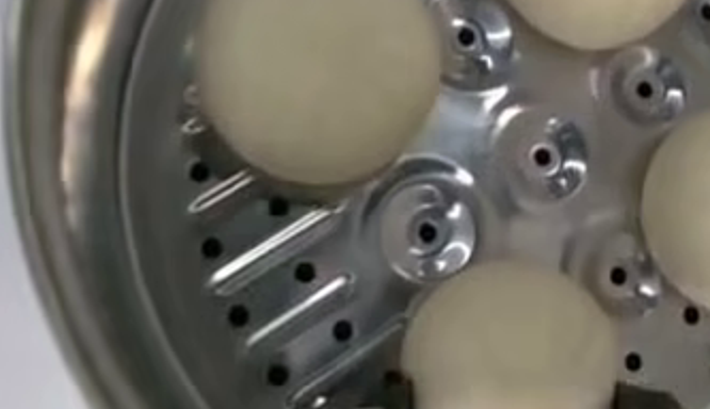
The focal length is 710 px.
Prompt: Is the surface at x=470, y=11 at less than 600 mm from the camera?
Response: yes

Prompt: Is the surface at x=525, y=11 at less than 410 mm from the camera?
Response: yes

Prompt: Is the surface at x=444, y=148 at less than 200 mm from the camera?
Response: no

